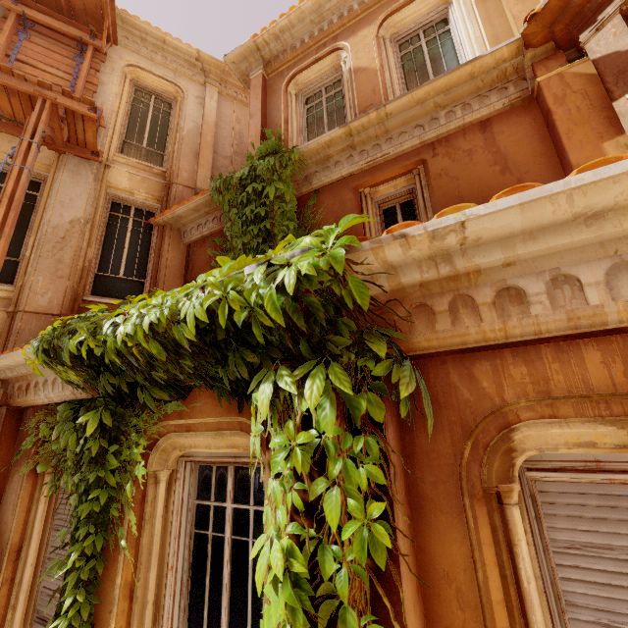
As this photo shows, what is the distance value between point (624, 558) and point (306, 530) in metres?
1.60

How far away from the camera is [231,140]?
31.2 ft

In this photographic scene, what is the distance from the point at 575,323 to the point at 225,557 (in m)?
3.24

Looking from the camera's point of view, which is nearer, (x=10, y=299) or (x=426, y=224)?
(x=426, y=224)

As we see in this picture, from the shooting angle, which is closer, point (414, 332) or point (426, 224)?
point (426, 224)

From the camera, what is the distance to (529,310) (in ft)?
5.55

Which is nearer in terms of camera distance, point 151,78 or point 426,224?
point 426,224

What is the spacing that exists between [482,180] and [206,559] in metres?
5.73

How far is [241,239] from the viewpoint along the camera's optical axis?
607cm

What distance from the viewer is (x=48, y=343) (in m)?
3.03

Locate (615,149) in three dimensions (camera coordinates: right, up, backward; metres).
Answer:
(3.47, 1.89, -3.62)

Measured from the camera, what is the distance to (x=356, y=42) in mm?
6570

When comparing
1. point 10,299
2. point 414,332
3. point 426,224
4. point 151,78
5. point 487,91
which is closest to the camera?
point 426,224

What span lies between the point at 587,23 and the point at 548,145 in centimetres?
135

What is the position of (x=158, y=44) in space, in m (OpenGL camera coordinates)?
(-4.39, 7.61, -8.87)

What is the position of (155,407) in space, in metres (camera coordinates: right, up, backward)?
(-1.48, -0.87, -2.93)

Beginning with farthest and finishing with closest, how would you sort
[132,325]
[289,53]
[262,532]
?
[289,53] > [262,532] > [132,325]

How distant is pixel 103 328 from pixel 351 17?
810 centimetres

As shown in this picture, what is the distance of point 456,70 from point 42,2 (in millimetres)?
9818

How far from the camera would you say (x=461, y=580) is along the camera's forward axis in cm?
165

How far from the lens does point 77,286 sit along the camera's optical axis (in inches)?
253

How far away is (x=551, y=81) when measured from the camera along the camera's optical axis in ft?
13.7

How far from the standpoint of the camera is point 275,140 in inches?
271
